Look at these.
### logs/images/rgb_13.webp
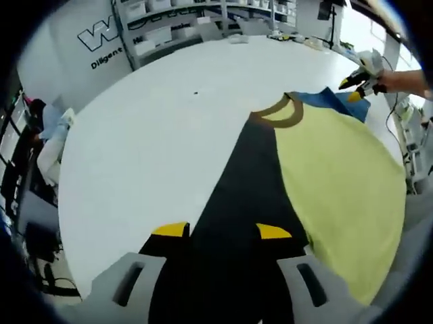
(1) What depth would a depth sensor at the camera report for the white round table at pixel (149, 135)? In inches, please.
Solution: The white round table at pixel (149, 135) lies at roughly 9.9in from the camera.
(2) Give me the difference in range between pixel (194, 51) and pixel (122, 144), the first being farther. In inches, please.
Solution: Along the viewing axis, pixel (194, 51) lies beyond pixel (122, 144) by 13.6in.
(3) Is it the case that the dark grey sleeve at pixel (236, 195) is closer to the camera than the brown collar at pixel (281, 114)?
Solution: yes
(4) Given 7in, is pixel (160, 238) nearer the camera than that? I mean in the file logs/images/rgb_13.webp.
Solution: yes
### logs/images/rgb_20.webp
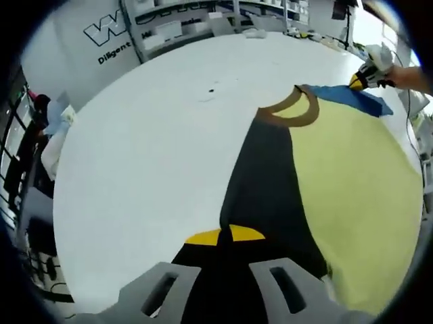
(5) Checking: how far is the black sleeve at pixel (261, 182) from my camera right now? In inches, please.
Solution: Along the camera's viewing axis, the black sleeve at pixel (261, 182) is 5.4in out.
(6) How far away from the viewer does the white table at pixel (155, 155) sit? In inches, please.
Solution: The picture puts the white table at pixel (155, 155) at a depth of 7.2in.
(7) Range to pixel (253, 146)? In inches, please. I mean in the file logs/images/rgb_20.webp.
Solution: The estimated depth of pixel (253, 146) from the camera is 6.4in.
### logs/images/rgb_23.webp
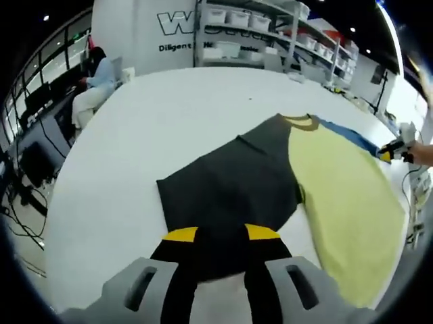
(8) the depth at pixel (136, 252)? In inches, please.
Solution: Measured from the camera, pixel (136, 252) is 4.2in away.
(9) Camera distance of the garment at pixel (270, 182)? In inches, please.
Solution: As far as I can tell, the garment at pixel (270, 182) is 6.9in from the camera.
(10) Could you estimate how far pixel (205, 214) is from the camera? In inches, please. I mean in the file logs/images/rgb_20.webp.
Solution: The range from the camera to pixel (205, 214) is 5.3in.
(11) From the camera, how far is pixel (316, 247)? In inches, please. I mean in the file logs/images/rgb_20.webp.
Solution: Pixel (316, 247) sits 3.6in from the camera.
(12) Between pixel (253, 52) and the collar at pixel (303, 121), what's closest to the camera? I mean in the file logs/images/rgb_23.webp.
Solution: Measured from the camera, the closer of pixel (253, 52) and the collar at pixel (303, 121) is the collar at pixel (303, 121).
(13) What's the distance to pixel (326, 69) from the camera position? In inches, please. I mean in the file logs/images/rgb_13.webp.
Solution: Looking through the camera, pixel (326, 69) is about 16.7in away.
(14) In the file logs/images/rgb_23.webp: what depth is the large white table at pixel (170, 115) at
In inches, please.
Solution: The z-distance from the camera to the large white table at pixel (170, 115) is 11.3in.
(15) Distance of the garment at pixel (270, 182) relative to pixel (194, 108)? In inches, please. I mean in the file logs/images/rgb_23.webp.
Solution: A straight line from pixel (194, 108) to the garment at pixel (270, 182) would be 9.4in long.
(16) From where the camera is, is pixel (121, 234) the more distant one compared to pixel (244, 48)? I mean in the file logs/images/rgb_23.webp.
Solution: no
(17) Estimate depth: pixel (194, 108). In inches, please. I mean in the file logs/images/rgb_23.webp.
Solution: Pixel (194, 108) is at a depth of 12.3in.
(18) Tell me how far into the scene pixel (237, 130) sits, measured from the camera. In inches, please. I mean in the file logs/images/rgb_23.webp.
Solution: Seen from the camera, pixel (237, 130) lies at a depth of 10.1in.
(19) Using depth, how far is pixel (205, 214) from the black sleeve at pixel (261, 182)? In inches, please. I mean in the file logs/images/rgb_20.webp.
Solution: The distance of pixel (205, 214) from the black sleeve at pixel (261, 182) is about 2.5in.
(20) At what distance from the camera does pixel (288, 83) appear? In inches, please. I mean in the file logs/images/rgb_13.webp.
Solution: The z-distance from the camera to pixel (288, 83) is 12.7in.
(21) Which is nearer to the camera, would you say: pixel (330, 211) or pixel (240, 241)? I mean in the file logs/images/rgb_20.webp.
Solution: Between pixel (330, 211) and pixel (240, 241), the one that comes first in depth is pixel (240, 241).
